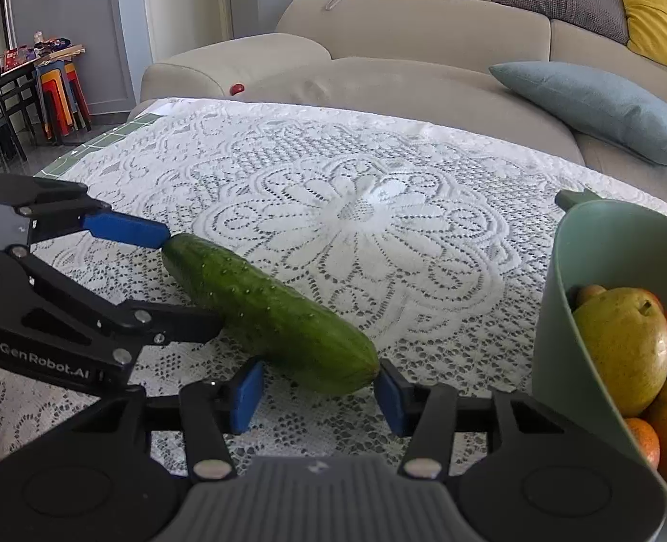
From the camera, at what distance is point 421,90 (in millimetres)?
615

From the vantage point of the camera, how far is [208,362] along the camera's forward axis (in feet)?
0.60

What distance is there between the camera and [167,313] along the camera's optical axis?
0.14m

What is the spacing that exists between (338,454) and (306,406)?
0.03 meters

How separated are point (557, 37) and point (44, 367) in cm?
136.1

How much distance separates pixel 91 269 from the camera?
241 mm

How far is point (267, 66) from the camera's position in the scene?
2.778ft

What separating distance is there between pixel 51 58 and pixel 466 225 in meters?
2.70

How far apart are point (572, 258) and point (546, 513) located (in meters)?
0.15

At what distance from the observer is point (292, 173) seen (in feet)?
1.15

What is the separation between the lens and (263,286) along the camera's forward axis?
0.15m

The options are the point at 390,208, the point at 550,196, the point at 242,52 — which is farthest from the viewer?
the point at 242,52

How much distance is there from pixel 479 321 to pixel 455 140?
0.31 metres

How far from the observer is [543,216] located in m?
0.29

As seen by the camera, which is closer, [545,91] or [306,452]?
[306,452]

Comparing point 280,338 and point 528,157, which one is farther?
point 528,157

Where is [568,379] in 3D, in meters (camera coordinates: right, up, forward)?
(0.076, -0.034, 0.094)

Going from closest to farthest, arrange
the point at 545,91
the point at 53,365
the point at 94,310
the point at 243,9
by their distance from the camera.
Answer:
the point at 53,365, the point at 94,310, the point at 545,91, the point at 243,9

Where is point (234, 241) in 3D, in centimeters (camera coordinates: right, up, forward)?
(-7.4, 2.3, 26.4)

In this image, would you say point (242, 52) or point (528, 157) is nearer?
point (528, 157)

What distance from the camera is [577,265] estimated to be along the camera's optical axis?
0.526 feet

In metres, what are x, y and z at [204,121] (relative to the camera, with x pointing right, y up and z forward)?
(-0.202, 0.240, 0.509)

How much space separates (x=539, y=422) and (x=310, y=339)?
3.43 inches
